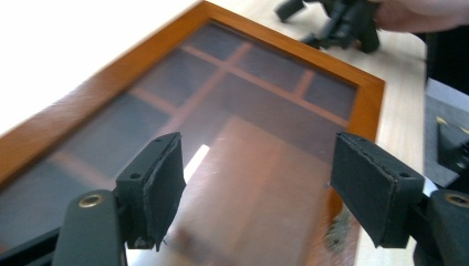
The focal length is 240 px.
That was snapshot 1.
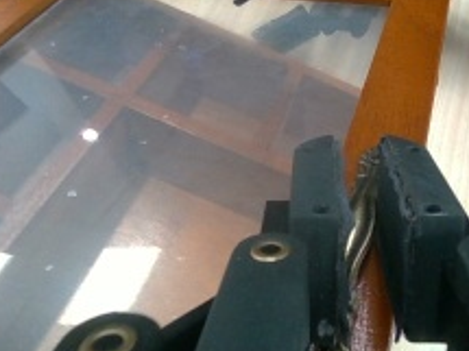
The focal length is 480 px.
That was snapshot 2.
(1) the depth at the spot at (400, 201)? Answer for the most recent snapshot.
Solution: I'd say 80 millimetres.
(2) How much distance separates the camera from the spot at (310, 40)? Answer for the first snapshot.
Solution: 284 millimetres, roughly.
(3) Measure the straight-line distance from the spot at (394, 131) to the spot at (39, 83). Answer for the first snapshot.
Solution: I'd say 366 millimetres.
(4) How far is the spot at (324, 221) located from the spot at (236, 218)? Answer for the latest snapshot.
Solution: The distance is about 84 millimetres.
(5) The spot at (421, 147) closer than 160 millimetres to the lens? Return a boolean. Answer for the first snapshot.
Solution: false
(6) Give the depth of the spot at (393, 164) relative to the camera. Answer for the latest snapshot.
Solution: 91 millimetres or so.
